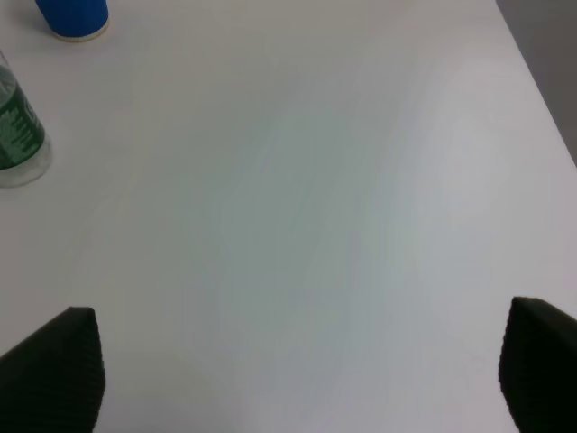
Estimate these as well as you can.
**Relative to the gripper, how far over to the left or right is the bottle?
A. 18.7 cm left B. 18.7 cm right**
A

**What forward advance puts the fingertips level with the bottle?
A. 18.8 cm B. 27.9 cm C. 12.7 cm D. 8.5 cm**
B

